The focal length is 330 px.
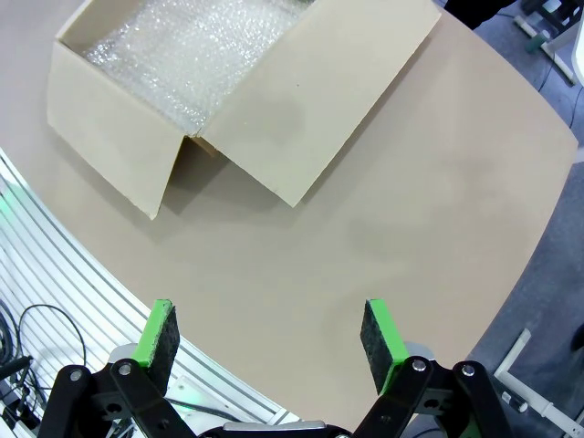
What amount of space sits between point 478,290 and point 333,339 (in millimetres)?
201

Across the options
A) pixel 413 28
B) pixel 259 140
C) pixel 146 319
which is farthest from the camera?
pixel 146 319

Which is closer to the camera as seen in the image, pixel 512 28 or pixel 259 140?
pixel 259 140

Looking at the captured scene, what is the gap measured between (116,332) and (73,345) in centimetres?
12.3

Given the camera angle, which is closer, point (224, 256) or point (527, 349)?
point (224, 256)

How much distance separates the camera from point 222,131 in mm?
297

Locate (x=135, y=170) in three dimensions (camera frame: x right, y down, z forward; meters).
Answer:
(-0.168, -0.059, 0.325)

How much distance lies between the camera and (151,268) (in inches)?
15.22

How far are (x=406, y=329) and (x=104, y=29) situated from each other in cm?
56.6

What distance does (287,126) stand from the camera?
323 millimetres

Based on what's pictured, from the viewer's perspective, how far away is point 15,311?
53.1 centimetres

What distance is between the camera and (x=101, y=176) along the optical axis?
0.390 meters

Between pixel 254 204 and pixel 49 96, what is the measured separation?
31.6cm

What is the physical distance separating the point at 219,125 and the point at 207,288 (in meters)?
0.195

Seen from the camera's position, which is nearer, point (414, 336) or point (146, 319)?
point (414, 336)

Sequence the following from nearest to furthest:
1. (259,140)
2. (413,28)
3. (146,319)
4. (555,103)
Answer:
(259,140) → (413,28) → (146,319) → (555,103)

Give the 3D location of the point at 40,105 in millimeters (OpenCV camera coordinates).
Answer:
(-403, -192, 394)

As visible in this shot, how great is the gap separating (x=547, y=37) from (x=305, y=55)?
1582mm

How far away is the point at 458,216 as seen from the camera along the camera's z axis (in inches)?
15.01

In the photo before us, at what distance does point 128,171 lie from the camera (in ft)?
1.082

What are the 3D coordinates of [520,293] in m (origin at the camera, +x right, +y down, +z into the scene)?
(1.025, 0.305, 1.218)

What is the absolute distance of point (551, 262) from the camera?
1214 mm

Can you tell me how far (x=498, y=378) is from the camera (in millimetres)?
1163
